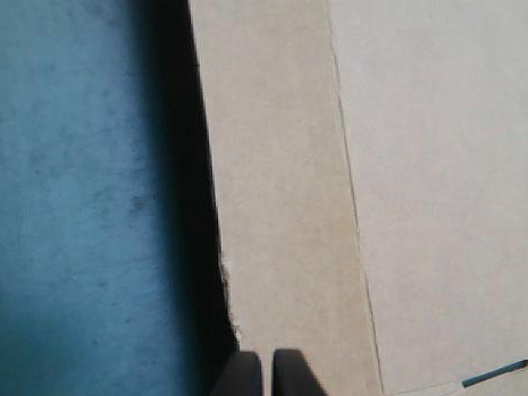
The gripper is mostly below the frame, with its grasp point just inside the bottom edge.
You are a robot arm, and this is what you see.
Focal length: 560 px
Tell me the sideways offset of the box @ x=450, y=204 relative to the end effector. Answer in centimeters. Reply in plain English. The TCP must translate sideways to align with the box @ x=450, y=204, by 10.7 cm right.
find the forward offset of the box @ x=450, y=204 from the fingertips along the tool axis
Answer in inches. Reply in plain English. Looking down the gripper's axis, the fingertips are behind the box @ x=450, y=204 by 8.1 in.
